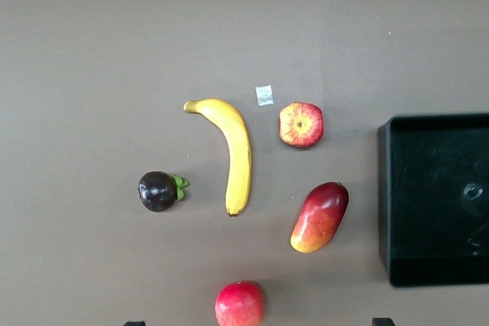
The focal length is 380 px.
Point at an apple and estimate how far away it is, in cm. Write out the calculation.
Location: (301, 125)
Edges: (301, 101), (301, 147)
Apparent size = 147 − 101 = 46 px
True size ≈ 6.5 cm
Distance from the camera = focal length × true size / apparent size = 380 × 6.5 / 46 = 53.7 cm
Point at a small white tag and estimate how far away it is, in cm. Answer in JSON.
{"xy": [264, 92], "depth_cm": 59.9}
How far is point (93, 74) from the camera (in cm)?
59.5
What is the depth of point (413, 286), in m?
0.533
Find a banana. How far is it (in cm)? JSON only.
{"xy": [216, 110], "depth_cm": 57.6}
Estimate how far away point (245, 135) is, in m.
0.582
